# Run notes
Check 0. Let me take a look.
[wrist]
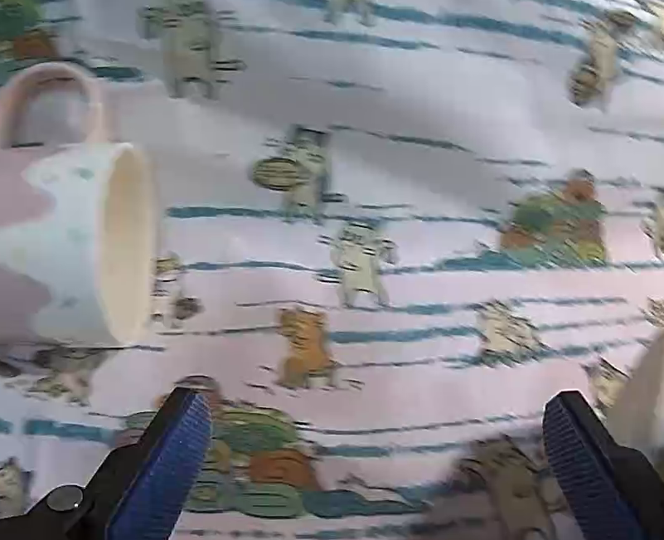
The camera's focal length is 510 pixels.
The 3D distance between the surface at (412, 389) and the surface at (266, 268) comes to 9.5 cm.
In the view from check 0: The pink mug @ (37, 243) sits 15.4 cm from the camera.
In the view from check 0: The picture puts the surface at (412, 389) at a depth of 20.4 cm.
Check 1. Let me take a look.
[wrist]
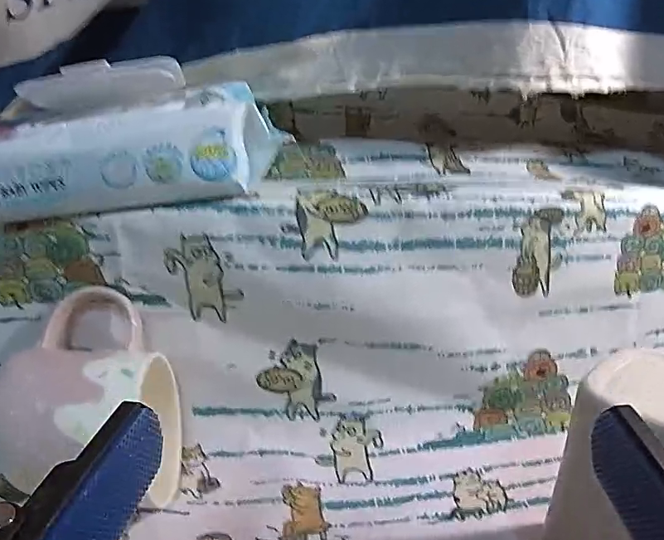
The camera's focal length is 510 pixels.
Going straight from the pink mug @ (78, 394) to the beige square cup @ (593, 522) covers 22.8 cm.
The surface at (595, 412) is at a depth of 15.6 cm.
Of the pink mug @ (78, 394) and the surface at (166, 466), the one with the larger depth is the surface at (166, 466).
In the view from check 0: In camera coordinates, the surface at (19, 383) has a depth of 18.3 cm.
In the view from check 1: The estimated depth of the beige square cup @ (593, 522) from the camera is 15.5 cm.
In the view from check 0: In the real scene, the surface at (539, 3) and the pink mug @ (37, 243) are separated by 23.1 cm, point to point.
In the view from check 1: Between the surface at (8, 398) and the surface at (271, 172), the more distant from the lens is the surface at (271, 172).
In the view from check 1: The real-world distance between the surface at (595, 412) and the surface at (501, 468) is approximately 13.5 cm.
